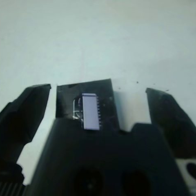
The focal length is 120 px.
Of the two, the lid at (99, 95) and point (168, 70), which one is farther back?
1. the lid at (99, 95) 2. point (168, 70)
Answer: 2
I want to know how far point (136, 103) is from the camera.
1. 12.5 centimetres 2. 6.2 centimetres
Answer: 1
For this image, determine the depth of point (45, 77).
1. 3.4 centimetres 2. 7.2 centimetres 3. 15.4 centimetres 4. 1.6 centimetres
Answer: 3
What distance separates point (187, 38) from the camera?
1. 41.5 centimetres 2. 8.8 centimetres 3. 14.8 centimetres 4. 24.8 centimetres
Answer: 3
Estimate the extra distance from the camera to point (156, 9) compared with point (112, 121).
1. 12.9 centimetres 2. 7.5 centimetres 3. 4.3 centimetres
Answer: 2
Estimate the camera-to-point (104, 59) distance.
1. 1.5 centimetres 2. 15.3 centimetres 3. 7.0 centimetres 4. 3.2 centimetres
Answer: 2
